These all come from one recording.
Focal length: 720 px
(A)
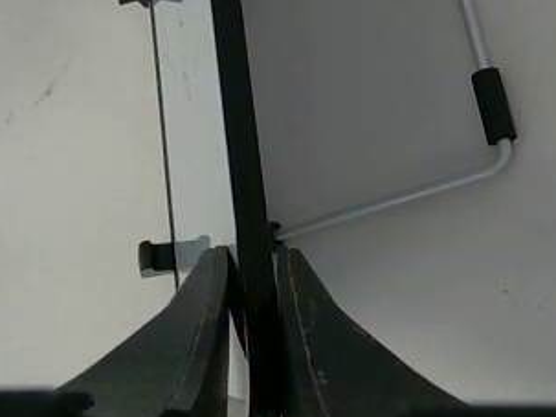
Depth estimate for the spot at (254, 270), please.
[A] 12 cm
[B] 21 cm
A
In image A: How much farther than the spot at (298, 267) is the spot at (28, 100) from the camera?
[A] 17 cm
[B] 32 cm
B
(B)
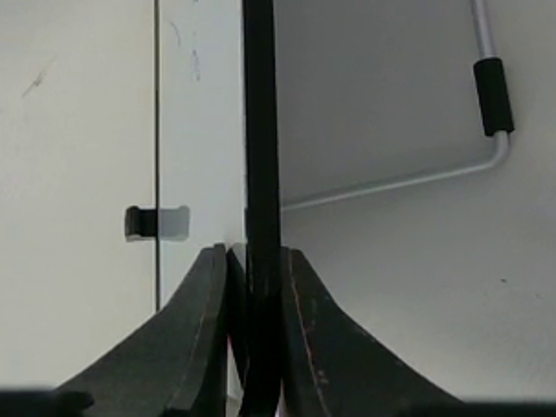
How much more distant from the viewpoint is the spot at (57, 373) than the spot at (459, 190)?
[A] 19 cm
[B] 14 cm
B
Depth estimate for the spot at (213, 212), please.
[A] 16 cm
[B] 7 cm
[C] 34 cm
A
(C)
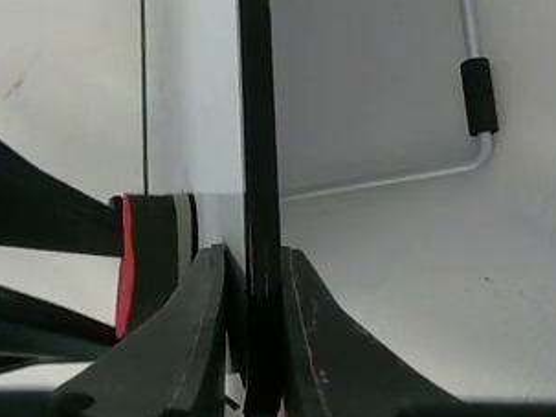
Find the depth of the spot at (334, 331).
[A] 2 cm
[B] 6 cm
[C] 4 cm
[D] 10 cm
D
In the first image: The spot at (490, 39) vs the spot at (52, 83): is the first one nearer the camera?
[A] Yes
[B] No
A
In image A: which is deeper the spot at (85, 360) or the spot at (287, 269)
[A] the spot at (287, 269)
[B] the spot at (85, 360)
B
